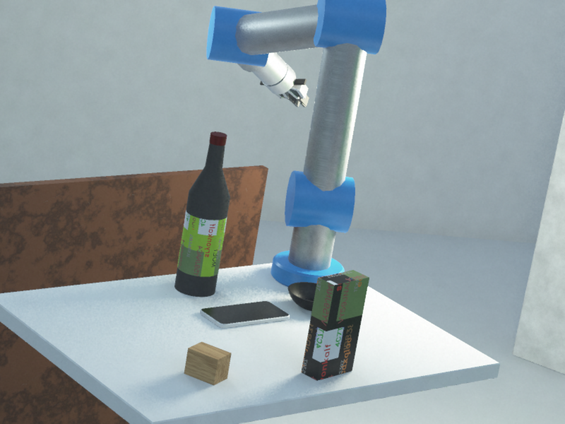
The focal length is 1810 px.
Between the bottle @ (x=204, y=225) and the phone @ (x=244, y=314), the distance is 0.2 meters.
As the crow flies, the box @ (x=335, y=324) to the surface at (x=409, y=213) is 3.1 meters.
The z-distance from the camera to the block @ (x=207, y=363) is 3.0 meters.
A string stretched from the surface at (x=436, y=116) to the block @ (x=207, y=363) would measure 3.2 meters.
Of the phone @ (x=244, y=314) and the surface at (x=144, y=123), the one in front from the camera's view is the phone @ (x=244, y=314).
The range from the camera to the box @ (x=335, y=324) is 3.0 meters.
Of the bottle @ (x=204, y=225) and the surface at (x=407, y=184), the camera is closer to the bottle @ (x=204, y=225).
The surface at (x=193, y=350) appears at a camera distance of 3.0 meters.
